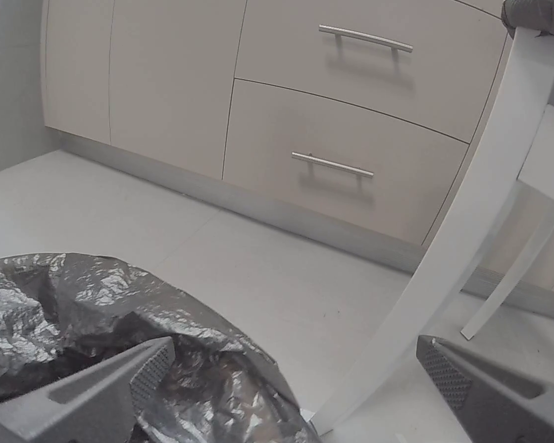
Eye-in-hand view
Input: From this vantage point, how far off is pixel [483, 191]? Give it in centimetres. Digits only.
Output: 10.7
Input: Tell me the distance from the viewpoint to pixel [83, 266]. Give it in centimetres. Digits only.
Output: 12.5
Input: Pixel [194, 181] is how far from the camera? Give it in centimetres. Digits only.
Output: 67.4
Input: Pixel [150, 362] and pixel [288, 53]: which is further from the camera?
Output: pixel [288, 53]
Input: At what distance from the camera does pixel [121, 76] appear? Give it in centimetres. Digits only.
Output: 52.7
